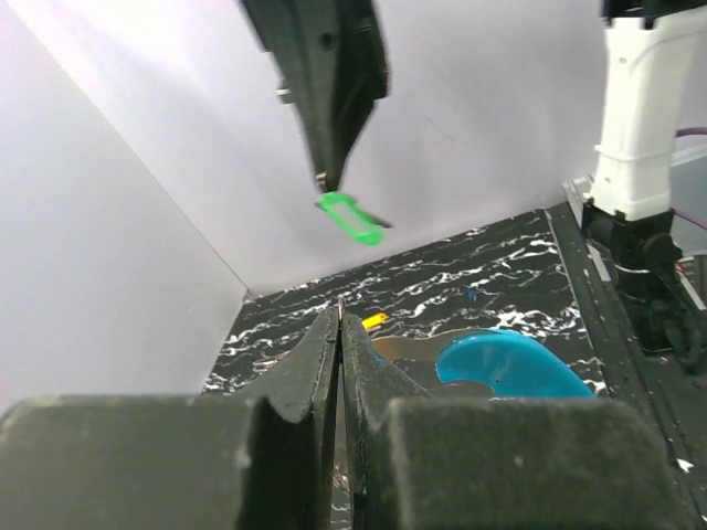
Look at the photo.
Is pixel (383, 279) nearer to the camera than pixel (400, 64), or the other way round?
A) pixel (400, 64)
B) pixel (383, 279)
A) pixel (400, 64)

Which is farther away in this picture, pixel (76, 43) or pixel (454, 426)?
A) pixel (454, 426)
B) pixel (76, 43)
B) pixel (76, 43)

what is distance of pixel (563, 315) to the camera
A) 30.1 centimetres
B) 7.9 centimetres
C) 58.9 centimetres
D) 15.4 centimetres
C) 58.9 centimetres

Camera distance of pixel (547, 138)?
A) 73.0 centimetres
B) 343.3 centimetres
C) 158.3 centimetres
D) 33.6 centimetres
A) 73.0 centimetres

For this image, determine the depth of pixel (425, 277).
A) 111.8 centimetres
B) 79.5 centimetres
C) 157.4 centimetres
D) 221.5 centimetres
B) 79.5 centimetres

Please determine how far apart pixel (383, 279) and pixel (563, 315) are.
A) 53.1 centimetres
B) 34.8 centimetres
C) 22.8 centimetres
B) 34.8 centimetres

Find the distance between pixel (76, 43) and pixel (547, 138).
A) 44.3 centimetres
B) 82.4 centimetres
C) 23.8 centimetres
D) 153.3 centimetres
B) 82.4 centimetres

